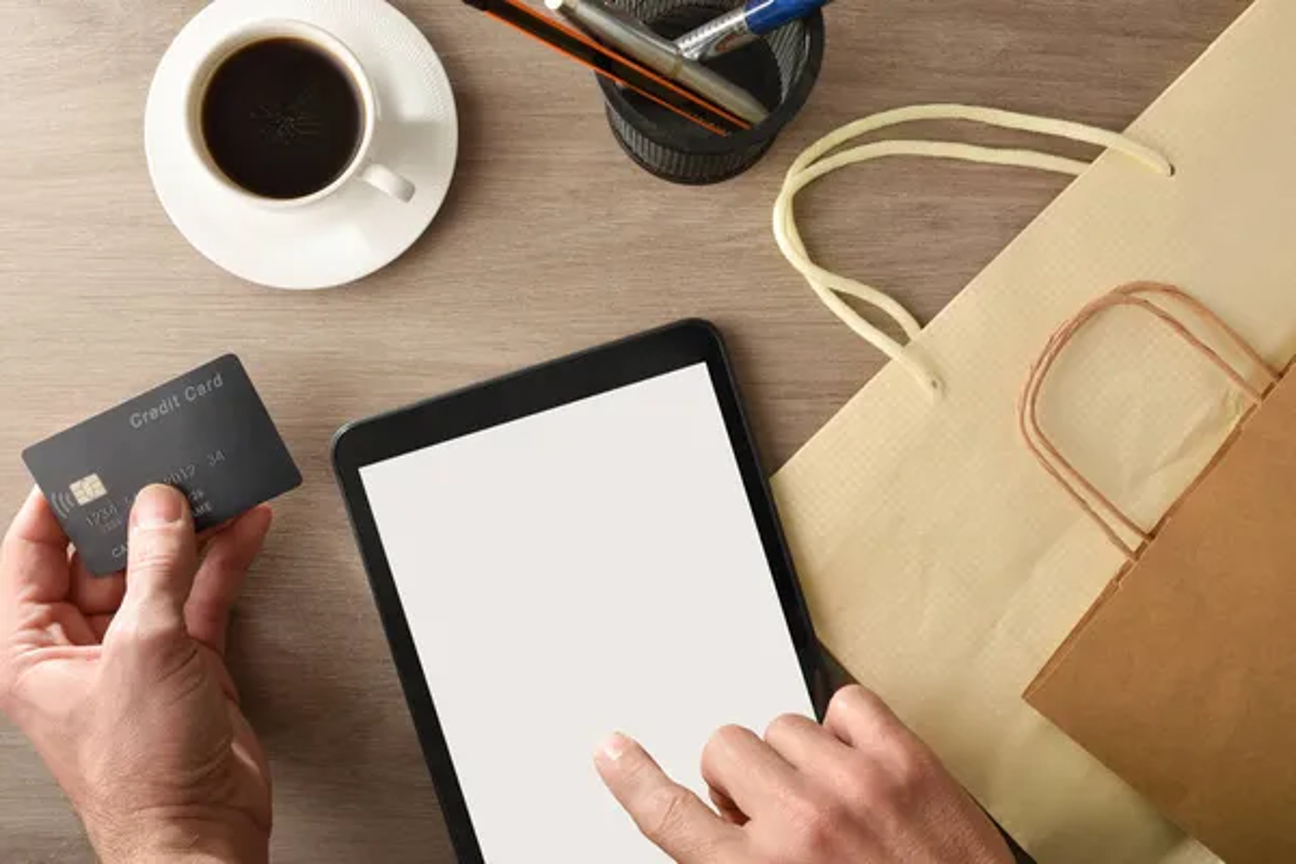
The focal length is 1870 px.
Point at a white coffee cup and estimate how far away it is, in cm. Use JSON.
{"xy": [344, 63], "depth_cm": 70.4}
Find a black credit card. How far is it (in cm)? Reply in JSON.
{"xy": [165, 450], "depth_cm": 71.4}
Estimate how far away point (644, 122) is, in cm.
69.8
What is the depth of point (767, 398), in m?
0.736
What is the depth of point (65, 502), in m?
0.717
